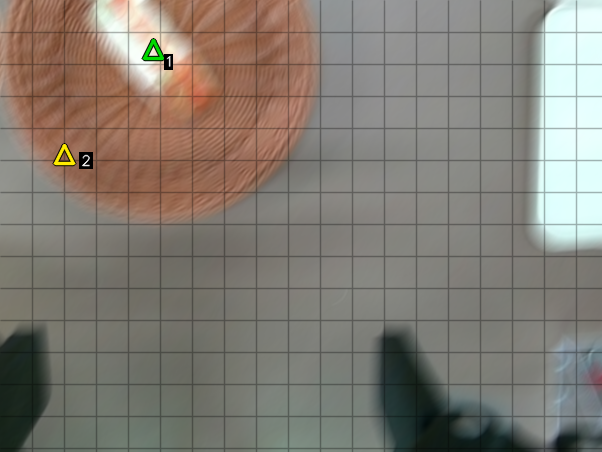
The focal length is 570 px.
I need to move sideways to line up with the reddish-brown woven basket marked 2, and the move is 17.6 cm to the left.
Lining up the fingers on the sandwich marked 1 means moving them 7.2 cm to the left and 9.0 cm up.
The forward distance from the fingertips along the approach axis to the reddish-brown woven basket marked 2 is 40.0 cm.
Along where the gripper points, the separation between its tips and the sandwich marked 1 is 32.2 cm.
